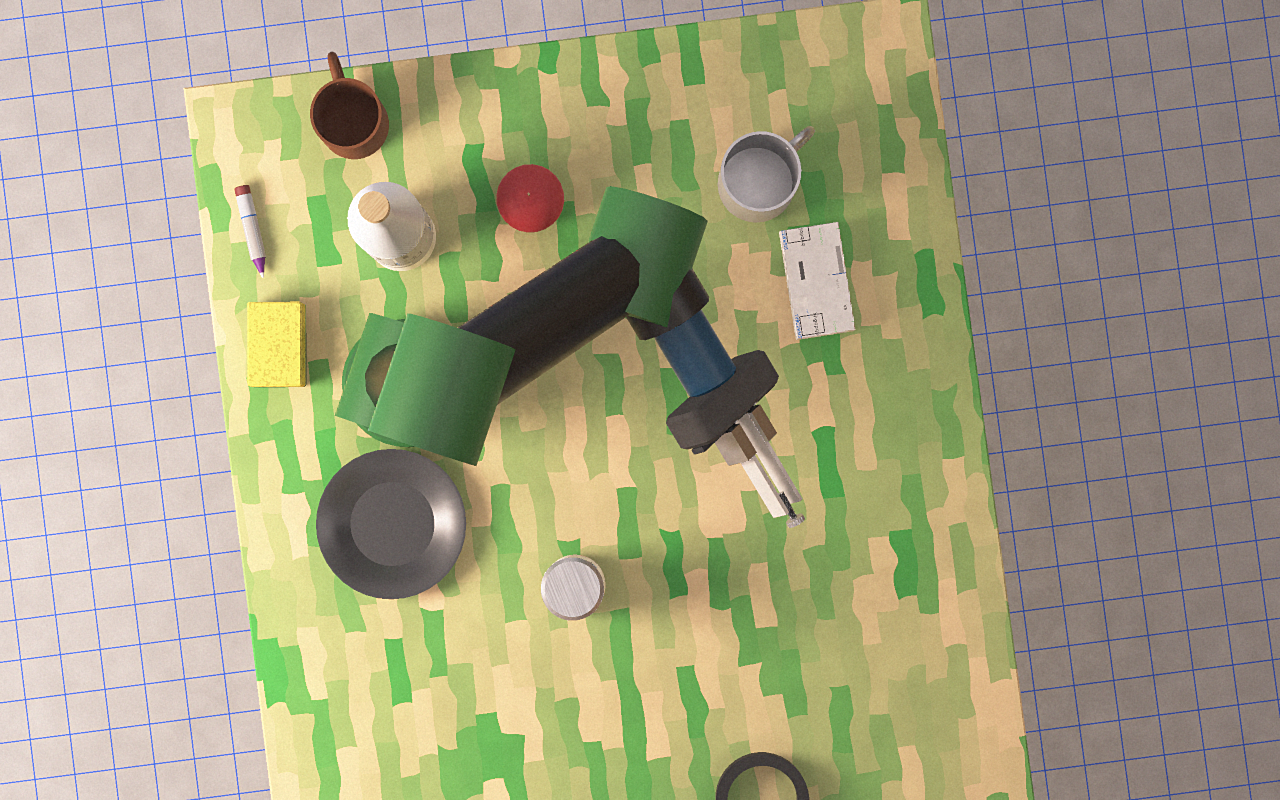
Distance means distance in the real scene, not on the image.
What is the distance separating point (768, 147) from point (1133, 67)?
0.89m

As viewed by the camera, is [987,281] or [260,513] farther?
[987,281]

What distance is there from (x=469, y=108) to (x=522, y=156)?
0.08 m

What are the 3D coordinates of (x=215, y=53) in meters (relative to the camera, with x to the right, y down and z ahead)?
(-0.575, -0.470, 3.512)

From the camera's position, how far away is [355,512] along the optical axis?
2822 mm

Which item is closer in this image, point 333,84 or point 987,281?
point 333,84

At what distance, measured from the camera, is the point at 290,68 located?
11.520 feet

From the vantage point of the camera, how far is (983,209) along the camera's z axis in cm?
350.5

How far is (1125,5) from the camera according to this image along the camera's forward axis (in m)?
3.52

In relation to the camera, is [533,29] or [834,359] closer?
[834,359]

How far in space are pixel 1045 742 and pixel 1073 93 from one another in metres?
0.88

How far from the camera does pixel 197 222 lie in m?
3.50

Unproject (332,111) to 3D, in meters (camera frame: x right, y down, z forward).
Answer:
(-0.337, -0.316, 2.837)

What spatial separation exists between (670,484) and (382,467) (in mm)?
314

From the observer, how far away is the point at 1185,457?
349.4 centimetres

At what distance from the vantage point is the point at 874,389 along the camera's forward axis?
2.83m

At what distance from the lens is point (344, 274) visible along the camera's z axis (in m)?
2.83
